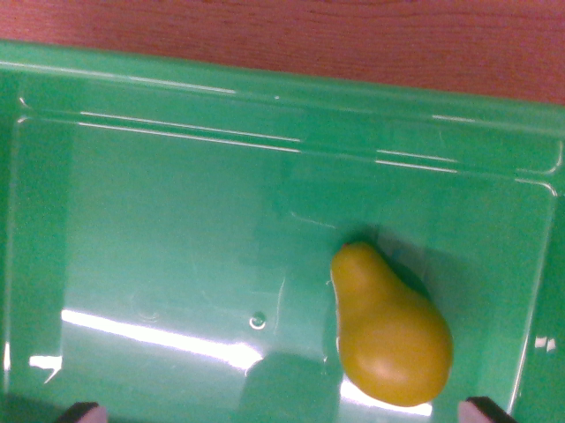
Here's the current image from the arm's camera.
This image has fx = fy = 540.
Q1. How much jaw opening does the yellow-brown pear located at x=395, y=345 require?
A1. About 8.1 centimeters, judging by the image.

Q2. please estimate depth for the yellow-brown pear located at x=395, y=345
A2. Maybe 29.0 centimeters.

